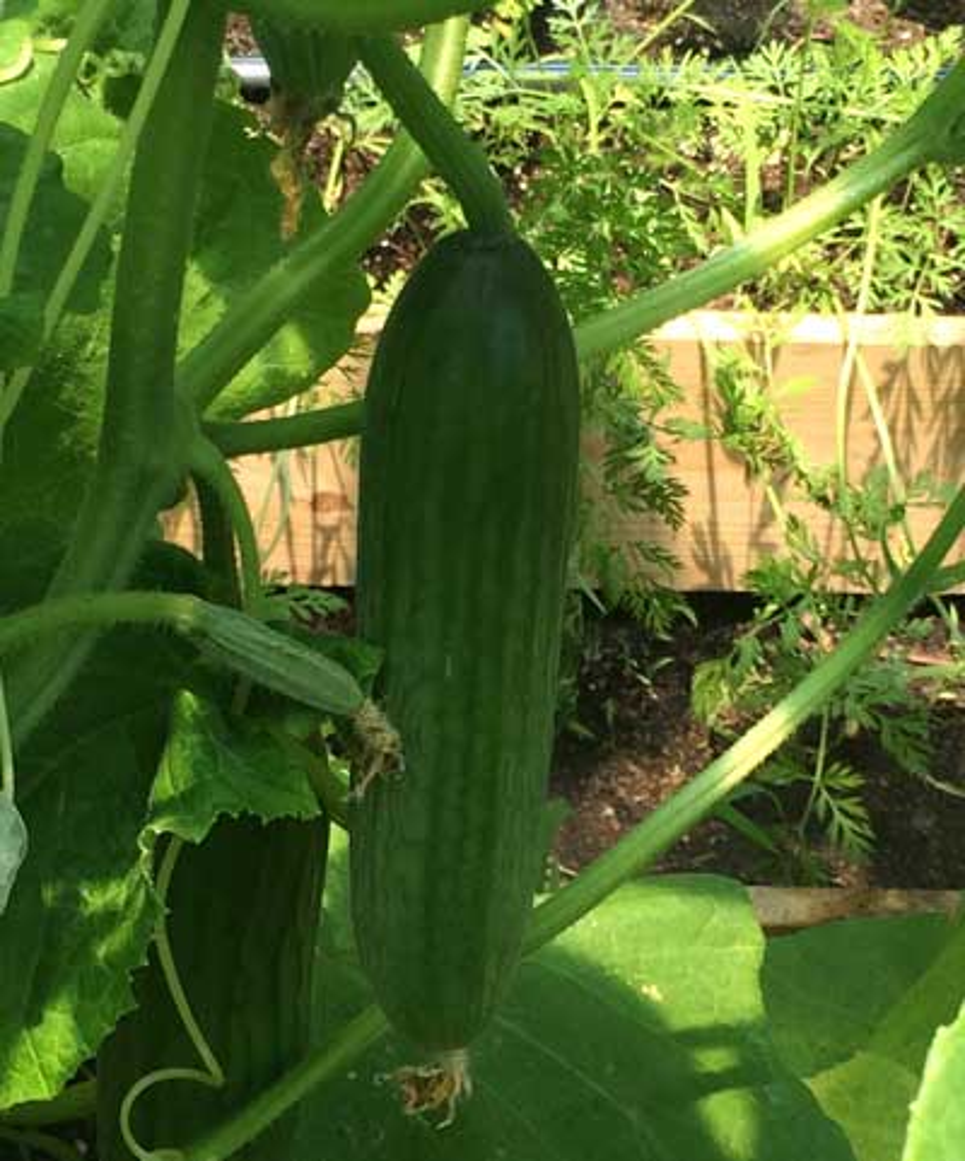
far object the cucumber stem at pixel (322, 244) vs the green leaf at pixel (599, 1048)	the green leaf
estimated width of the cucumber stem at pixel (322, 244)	0.011 meters
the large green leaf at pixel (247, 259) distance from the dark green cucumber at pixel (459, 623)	0.152 meters
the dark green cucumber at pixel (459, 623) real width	0.037 meters
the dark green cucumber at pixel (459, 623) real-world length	0.158 meters
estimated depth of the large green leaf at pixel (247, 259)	0.722 meters
